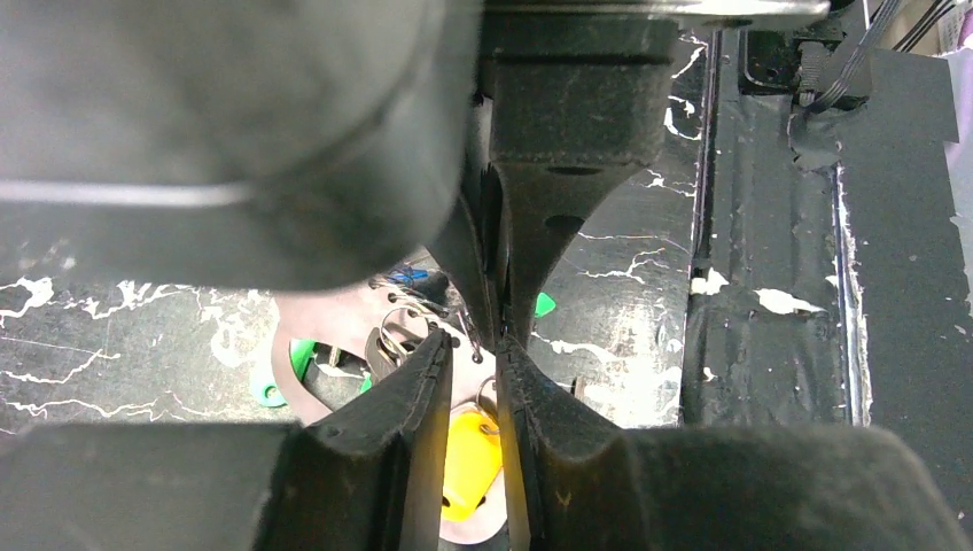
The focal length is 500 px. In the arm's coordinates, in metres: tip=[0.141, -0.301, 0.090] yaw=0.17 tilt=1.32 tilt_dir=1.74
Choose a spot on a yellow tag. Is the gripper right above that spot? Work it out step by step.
Yellow tag: at (474, 459)
Where the gripper would land: (469, 339)
Offset right in the image ≈ 0.000 m
Offset up in the image ≈ -0.030 m
Image right, in the arm's axes = (cos(yaw), sin(yaw)) = (cos(0.17), sin(0.17)) = (0.986, 0.169)
Image up, in the arm's axes = (-sin(yaw), cos(yaw)) = (-0.169, 0.986)
Move = offset right × image right + offset up × image up = 0.000 × (0.986, 0.169) + (-0.030) × (-0.169, 0.986) = (0.005, -0.030) m
New position = tip + move = (0.141, -0.301) + (0.005, -0.030) = (0.146, -0.331) m
Distance to move = √(0.005² + (-0.030)²) = 0.030 m
Lined up (within 0.02 m)? 0.030 ≥ 0.02, so no
